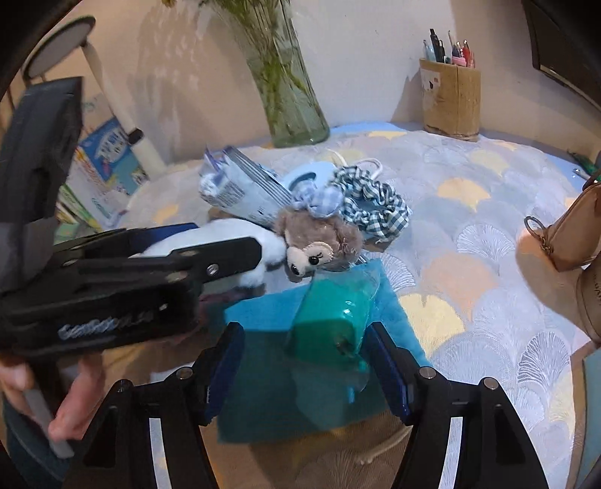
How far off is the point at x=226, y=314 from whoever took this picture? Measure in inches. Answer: 6.0
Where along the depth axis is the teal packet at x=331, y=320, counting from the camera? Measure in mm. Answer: 112
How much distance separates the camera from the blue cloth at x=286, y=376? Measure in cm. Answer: 12.2
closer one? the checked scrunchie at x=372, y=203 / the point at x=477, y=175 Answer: checked scrunchie at x=372, y=203
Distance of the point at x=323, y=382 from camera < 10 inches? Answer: Yes
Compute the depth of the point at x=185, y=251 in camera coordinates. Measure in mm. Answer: 89
